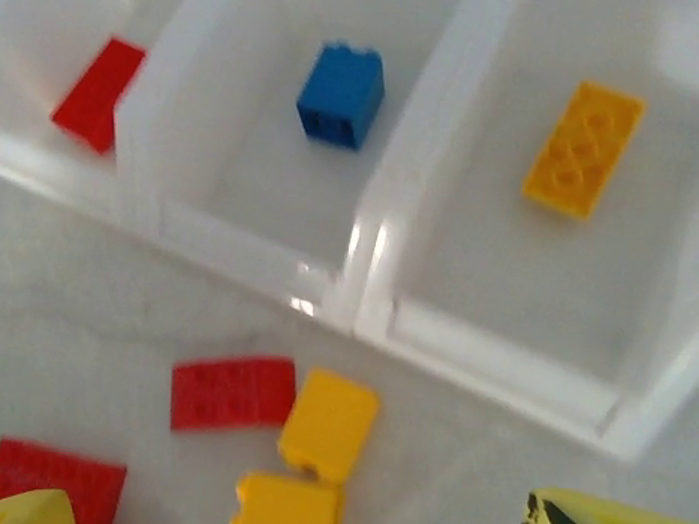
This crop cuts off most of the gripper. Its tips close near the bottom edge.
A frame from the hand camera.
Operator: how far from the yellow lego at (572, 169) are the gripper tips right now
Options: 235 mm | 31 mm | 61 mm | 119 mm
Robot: 235 mm
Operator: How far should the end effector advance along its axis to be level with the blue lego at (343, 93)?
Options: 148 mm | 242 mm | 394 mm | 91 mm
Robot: 242 mm
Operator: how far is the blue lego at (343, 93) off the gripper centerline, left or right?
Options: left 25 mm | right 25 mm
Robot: right 25 mm
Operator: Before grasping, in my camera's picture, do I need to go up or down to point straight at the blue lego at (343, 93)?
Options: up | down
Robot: up
